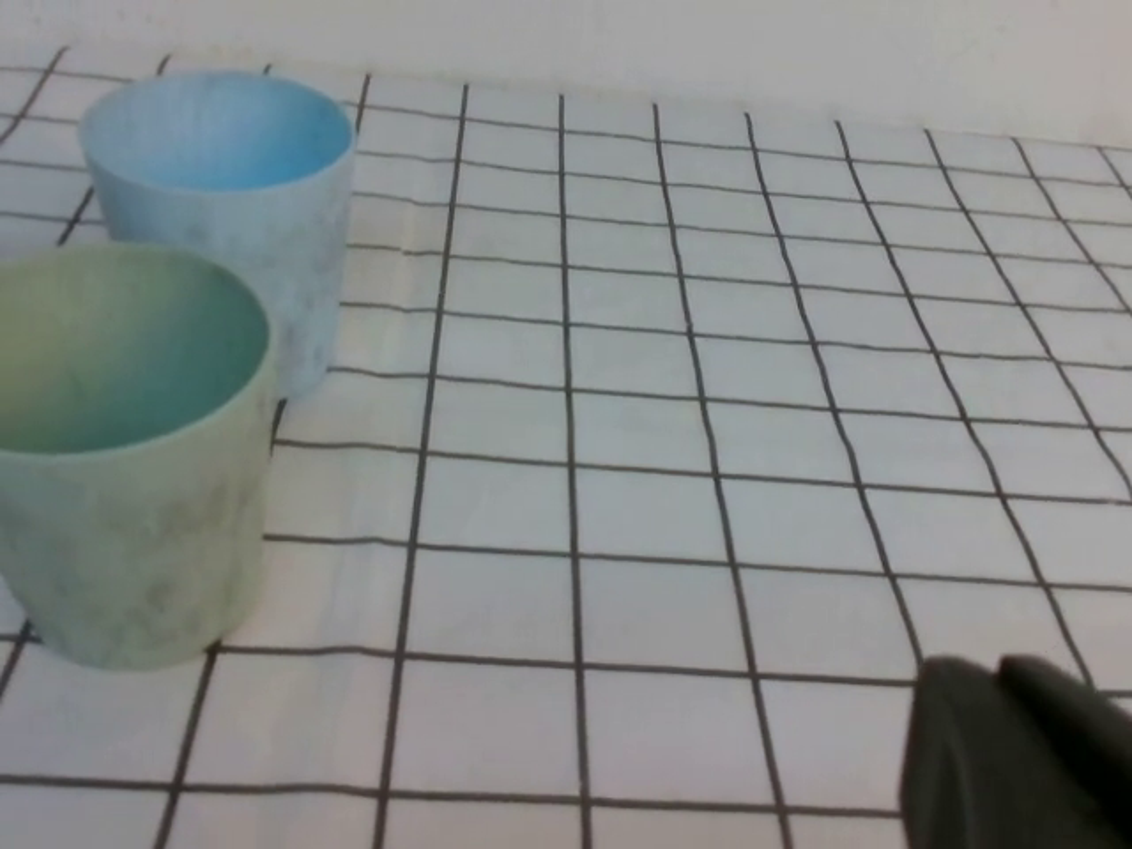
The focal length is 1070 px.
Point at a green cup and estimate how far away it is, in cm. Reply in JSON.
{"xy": [126, 453], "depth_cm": 21.3}
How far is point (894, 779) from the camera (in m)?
0.28
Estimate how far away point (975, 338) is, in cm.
43.4
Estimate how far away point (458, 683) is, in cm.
28.3
